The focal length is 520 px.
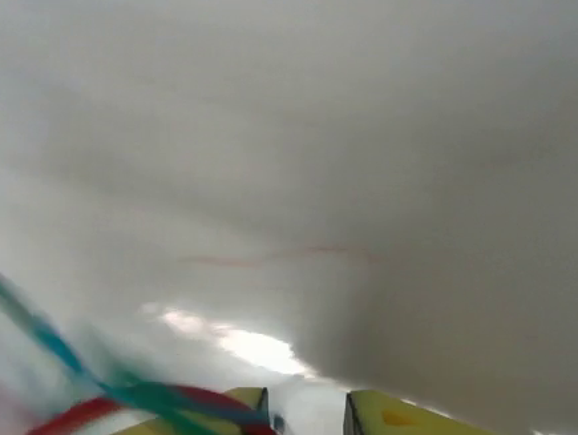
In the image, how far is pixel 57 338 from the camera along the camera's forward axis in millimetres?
131

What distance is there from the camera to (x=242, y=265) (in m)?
0.109

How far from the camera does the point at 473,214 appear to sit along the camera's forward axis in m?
0.092

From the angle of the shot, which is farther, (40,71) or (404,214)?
(40,71)

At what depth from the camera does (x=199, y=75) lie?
10.5 cm

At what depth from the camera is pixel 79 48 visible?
0.372ft

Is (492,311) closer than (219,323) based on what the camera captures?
Yes

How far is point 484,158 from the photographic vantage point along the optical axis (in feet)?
0.295

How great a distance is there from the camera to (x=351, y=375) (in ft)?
0.346

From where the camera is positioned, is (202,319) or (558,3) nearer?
(558,3)

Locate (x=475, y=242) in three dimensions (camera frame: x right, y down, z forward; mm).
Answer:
(33, 5, 93)

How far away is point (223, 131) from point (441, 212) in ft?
0.149

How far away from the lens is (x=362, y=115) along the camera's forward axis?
0.096 m

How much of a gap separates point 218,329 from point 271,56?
5.8 centimetres

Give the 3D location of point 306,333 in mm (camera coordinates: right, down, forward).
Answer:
(4, 24, 107)

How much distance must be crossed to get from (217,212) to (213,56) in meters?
0.031

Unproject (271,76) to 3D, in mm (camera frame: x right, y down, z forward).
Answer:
(-3, -27, 100)

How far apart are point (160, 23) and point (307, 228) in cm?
5.1

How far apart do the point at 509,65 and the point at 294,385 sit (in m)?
0.075

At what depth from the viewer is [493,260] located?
3.63 inches

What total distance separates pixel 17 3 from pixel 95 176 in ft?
0.136
